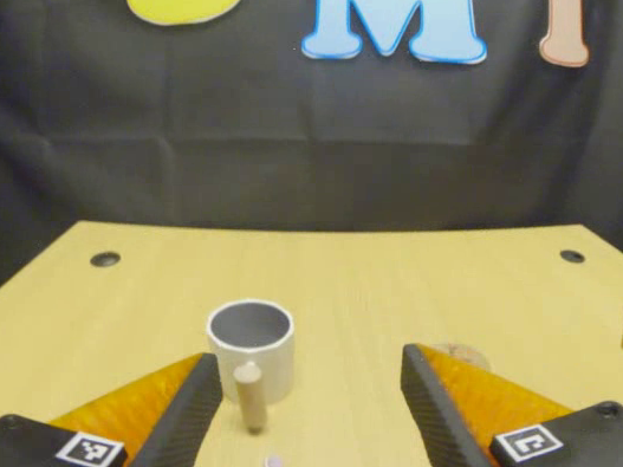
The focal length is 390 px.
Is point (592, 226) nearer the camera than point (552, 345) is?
nope
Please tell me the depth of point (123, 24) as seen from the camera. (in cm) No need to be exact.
approximately 58 cm
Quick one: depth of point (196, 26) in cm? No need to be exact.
approximately 59 cm
